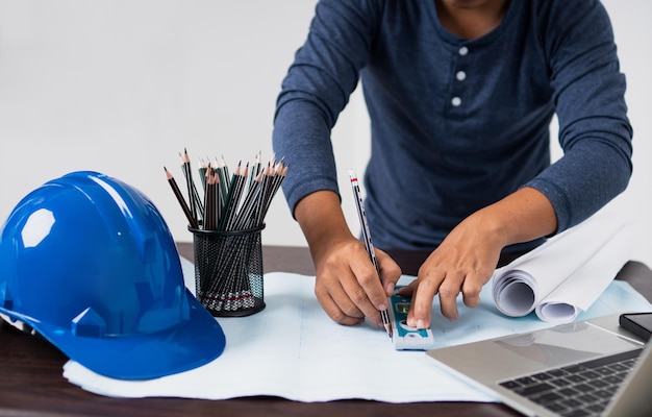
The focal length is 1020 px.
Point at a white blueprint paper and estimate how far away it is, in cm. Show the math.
Pixel: (565, 270)
Endpoints: (499, 309), (630, 230)
Apparent size = sqrt((630 - 499)**2 + (309 - 230)**2) = 153 px
Physical size ~ 16.9 cm
Depth = focal length * physical size / apparent size = 1020 * 16.9 / 153 = 112.7 cm
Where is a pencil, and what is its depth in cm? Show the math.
Pixel: (368, 241)
Endpoints: (351, 170), (391, 337)
Apparent size = sqrt((391 - 351)**2 + (337 - 170)**2) = 172 px
Physical size ~ 17.5 cm
Depth = focal length * physical size / apparent size = 1020 * 17.5 / 172 = 103.8 cm
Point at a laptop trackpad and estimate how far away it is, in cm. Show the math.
Pixel: (566, 344)
Endpoints: (494, 342), (636, 343)
Apparent size = sqrt((636 - 494)**2 + (343 - 342)**2) = 142 px
Physical size ~ 13.5 cm
Depth = focal length * physical size / apparent size = 1020 * 13.5 / 142 = 97.0 cm
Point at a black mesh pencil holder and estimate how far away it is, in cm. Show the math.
Pixel: (229, 271)
Endpoints: (223, 231), (235, 316)
Apparent size = sqrt((235 - 223)**2 + (316 - 231)**2) = 86 px
Physical size ~ 8.9 cm
Depth = focal length * physical size / apparent size = 1020 * 8.9 / 86 = 105.6 cm
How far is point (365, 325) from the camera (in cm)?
105.4
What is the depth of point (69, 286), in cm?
94.6
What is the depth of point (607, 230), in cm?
128.6
